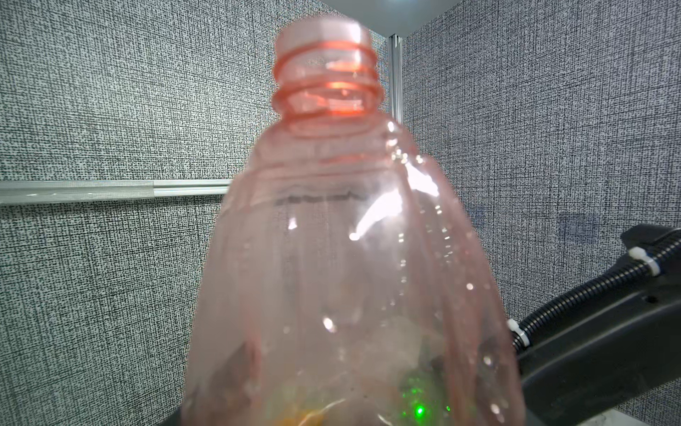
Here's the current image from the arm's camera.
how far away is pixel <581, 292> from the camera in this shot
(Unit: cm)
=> Depth: 16.8 centimetres.
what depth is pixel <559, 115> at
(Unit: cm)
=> 54.1 centimetres or so.
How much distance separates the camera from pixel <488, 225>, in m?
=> Approximately 0.671 metres.
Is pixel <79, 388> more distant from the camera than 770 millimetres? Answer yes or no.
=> No.
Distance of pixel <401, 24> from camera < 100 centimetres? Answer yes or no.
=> Yes.
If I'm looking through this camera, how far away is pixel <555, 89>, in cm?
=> I'd say 54.2 centimetres.
